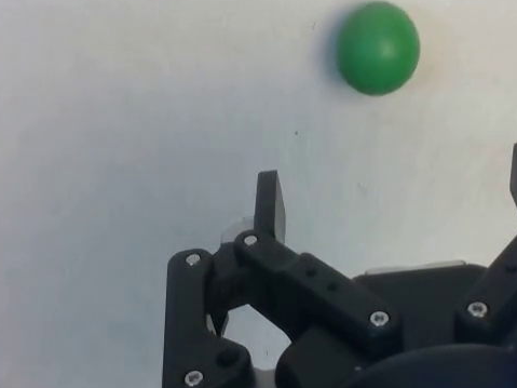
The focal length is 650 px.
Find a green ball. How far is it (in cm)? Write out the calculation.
Pixel: (377, 49)
Edges: (334, 48), (419, 48)
Apparent size = 419 - 334 = 85 px
Real size ≈ 4.3 cm
Distance = focal length * real size / apparent size = 650 * 4.3 / 85 = 32.9 cm
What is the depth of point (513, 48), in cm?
35.5
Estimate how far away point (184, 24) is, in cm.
35.1
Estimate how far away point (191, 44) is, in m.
0.358
